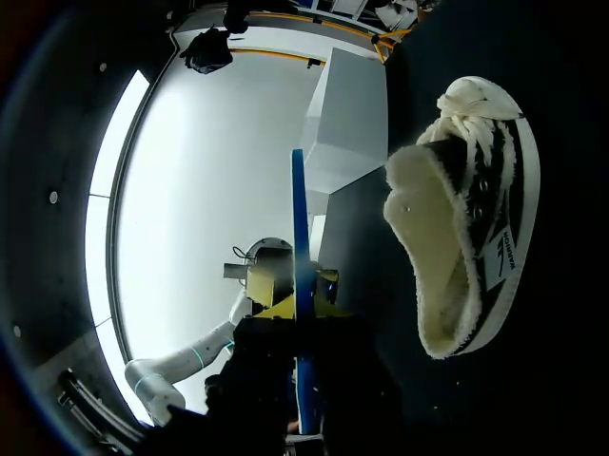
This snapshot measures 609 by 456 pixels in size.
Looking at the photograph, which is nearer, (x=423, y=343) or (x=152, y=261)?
(x=423, y=343)

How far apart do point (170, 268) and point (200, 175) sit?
0.807 m

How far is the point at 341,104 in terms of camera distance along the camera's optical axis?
0.326 metres

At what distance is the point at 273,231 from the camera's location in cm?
152.4

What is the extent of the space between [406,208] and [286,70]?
1.935 metres

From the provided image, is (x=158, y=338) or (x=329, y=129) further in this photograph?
(x=158, y=338)

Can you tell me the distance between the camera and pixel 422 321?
0.457 ft

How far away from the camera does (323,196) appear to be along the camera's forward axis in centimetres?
156.2

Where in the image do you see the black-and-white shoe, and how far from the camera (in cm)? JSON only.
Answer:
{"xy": [466, 228], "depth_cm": 7.5}

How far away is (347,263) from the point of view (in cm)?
45.9

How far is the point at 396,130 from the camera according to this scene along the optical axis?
31.8cm

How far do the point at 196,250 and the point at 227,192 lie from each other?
1.719 ft

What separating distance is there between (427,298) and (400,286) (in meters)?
0.119

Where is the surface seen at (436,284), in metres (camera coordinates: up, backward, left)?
(-0.049, -0.138, -0.110)

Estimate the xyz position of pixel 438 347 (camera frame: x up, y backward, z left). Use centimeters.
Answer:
(-9.8, -11.3, -10.7)

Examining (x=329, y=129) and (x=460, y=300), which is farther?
(x=329, y=129)

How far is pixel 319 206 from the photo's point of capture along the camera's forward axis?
5.169 feet

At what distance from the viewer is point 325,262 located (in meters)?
0.625
